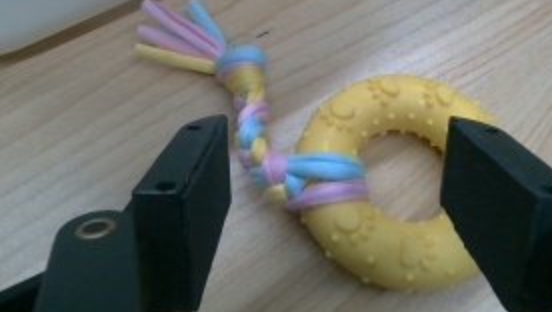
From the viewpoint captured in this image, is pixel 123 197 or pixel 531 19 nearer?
pixel 123 197

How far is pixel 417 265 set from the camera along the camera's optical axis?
118 mm

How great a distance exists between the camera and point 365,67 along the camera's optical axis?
0.537 feet

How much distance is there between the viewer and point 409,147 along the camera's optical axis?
0.150 meters

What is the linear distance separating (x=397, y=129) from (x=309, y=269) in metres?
0.053

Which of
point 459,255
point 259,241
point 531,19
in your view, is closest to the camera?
point 459,255

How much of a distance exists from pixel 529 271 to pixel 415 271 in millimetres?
50

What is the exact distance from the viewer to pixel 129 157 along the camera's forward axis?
0.152m

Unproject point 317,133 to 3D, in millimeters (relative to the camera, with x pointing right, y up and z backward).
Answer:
(13, 7, -131)

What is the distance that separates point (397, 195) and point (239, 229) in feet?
0.174

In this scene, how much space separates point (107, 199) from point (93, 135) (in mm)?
25

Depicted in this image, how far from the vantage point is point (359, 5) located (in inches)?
6.90

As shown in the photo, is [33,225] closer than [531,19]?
Yes

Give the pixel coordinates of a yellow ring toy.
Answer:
[387,185]

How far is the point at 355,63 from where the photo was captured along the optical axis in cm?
16.5

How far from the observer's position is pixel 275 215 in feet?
0.469

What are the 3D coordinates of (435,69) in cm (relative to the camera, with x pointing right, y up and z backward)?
(6.1, 3.4, -16.3)

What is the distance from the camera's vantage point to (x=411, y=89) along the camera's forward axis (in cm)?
13.6
